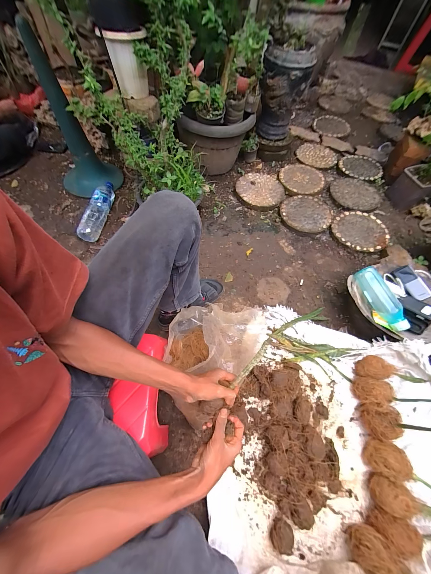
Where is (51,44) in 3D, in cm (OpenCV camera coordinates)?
(-73.8, -109.3, 95.2)

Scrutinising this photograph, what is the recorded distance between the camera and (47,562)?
268 mm

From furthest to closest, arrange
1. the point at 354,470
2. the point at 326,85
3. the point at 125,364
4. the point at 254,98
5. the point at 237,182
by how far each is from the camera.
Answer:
the point at 326,85
the point at 237,182
the point at 254,98
the point at 354,470
the point at 125,364

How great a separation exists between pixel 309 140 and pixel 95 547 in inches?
70.36

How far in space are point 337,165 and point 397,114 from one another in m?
0.742

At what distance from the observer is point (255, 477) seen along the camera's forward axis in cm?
57.5

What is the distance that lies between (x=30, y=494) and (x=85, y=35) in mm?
1092

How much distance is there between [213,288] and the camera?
2.599 feet

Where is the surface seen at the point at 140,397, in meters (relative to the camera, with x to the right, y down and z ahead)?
(-0.174, 0.258, 0.492)

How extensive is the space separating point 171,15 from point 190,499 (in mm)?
1073

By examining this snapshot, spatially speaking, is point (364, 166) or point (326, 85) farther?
point (326, 85)

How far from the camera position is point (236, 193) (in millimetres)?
1071

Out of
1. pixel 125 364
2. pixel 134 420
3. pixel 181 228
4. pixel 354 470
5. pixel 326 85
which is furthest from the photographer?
pixel 326 85

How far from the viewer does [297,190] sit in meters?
1.088

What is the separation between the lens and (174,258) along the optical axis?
0.372 m

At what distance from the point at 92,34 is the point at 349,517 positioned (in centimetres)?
147.4

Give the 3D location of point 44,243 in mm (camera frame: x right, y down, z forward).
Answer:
(-223, -57, 276)

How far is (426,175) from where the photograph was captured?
0.938 metres

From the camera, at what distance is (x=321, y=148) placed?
4.077ft

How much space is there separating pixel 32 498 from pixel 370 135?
204.3cm

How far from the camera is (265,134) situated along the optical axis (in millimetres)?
1110

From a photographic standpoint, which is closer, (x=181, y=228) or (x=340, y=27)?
(x=181, y=228)
